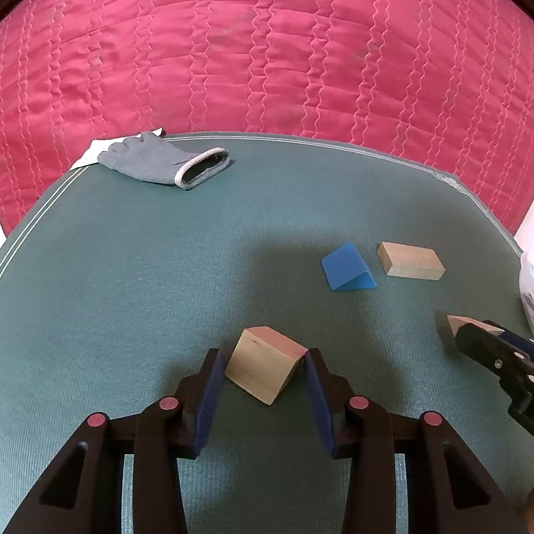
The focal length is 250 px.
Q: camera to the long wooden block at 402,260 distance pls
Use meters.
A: 0.181 meters.
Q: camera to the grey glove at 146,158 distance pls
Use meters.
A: 0.256 meters.
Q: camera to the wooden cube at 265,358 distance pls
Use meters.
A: 0.115 meters.
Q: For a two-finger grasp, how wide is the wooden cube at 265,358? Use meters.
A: 0.030 meters.
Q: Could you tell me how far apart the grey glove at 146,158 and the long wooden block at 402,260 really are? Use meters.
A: 0.300 meters.
